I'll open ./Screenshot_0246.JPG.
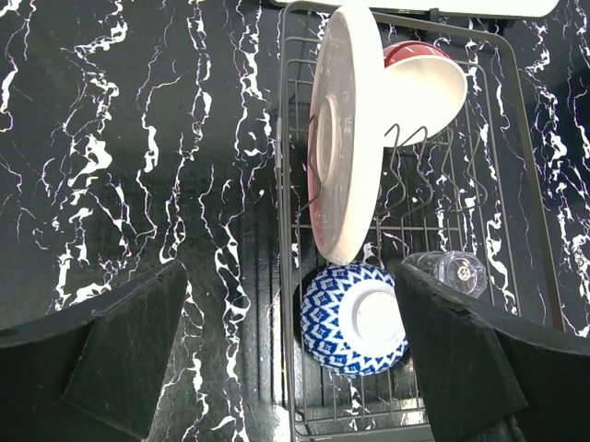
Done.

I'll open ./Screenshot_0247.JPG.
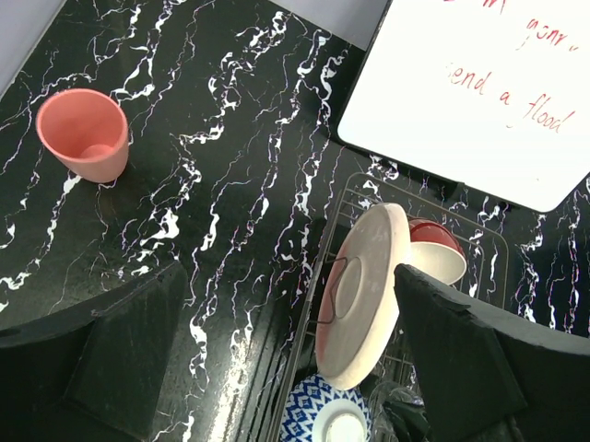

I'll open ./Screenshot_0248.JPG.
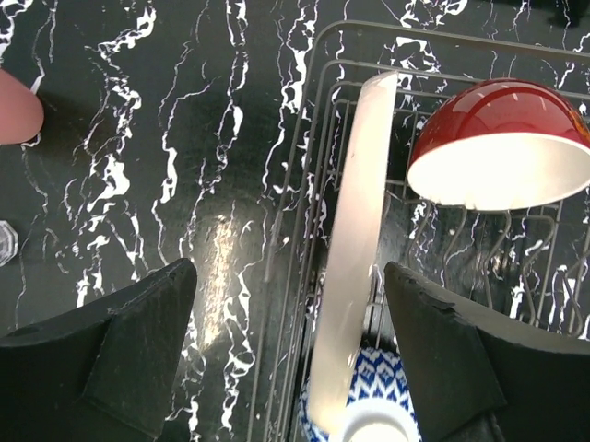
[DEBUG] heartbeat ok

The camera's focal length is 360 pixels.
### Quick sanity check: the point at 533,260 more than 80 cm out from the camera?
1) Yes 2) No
2

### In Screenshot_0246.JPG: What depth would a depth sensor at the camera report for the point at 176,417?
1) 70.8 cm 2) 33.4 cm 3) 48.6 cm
2

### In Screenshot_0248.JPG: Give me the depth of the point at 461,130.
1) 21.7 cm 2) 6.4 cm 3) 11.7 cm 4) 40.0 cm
1

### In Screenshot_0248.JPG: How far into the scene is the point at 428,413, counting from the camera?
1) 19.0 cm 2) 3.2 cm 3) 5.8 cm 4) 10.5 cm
4

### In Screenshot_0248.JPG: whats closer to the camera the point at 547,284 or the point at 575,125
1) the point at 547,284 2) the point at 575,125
2

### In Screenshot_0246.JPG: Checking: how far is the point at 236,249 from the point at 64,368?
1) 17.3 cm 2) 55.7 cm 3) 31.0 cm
3

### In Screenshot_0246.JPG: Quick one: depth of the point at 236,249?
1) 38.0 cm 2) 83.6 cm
1

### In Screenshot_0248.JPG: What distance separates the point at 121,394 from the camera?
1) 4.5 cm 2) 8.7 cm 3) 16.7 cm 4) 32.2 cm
2

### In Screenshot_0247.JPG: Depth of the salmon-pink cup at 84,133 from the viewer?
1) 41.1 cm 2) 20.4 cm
1

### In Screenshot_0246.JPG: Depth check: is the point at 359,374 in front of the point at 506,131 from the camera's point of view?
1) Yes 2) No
1

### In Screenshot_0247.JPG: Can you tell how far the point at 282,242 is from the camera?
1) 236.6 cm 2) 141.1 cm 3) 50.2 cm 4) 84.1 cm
3

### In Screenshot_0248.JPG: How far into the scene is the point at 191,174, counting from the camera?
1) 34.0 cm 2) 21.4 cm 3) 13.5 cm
1

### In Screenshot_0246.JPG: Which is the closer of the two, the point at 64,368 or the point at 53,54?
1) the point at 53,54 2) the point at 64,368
2

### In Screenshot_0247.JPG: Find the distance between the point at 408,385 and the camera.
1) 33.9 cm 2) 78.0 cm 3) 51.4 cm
3

